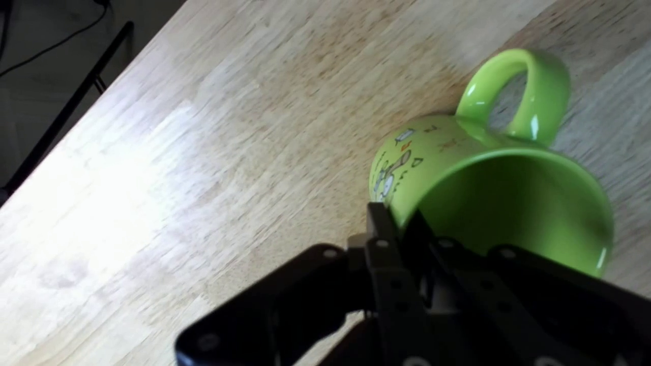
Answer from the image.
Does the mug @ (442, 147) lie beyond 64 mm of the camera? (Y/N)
Y
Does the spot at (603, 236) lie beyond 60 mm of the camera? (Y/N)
Y
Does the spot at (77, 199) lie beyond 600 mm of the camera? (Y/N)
N
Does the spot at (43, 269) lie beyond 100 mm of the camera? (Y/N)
Y
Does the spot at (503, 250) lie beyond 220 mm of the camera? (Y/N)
N
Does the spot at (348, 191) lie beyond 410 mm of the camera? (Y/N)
N
